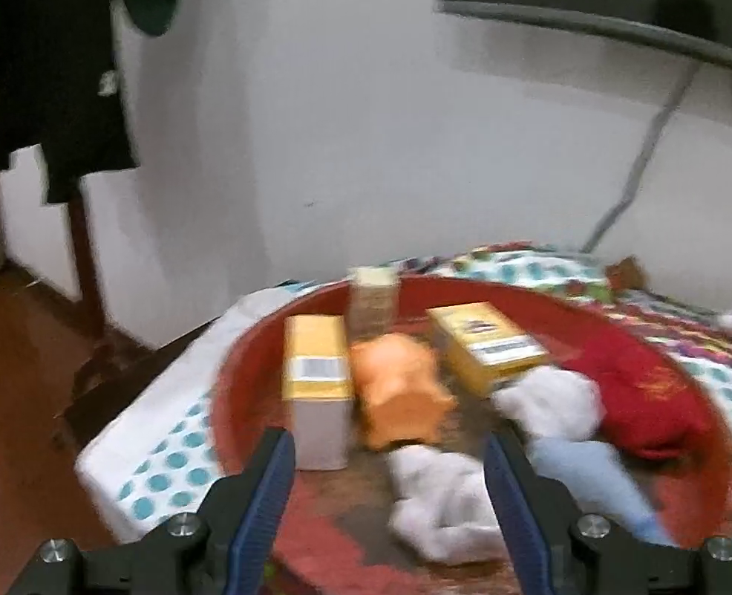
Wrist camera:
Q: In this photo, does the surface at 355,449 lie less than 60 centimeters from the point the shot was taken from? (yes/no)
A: Yes
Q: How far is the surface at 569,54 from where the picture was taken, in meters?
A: Close to 0.479 meters.
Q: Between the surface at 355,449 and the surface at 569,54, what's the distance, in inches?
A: The distance is about 20.7 inches.
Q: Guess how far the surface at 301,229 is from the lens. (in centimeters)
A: Close to 80.0 centimeters.
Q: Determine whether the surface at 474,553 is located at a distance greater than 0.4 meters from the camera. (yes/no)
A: No
